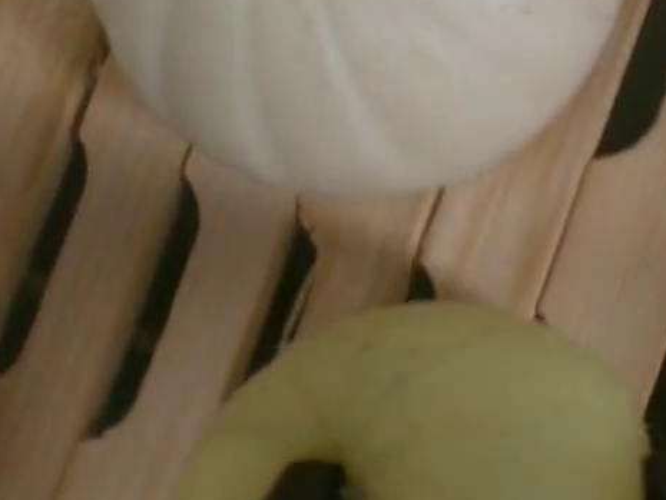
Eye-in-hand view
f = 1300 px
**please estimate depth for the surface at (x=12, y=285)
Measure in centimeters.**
around 15.5 cm

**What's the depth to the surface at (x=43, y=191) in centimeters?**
around 15.5 cm

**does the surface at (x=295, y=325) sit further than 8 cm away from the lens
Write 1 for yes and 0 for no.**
1

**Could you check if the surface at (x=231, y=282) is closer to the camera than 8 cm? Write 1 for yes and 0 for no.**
0

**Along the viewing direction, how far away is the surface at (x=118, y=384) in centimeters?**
around 15.4 cm

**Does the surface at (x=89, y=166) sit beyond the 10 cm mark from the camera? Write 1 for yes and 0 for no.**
1

